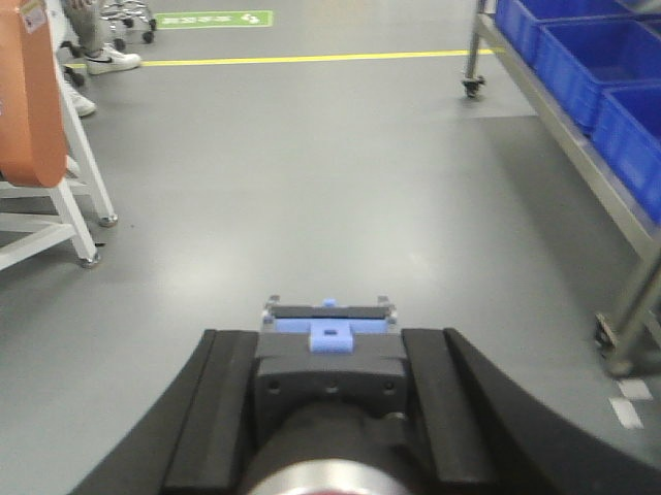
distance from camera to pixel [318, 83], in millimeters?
I'd estimate 2609 mm.
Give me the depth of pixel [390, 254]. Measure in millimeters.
It's about 1679 mm away.
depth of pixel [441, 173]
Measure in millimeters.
About 2008 mm from the camera.
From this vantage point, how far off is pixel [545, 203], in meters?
Somewhere near 1.859 m.
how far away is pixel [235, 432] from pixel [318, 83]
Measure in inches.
104.0 in or so.
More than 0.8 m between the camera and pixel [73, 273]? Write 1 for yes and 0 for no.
1
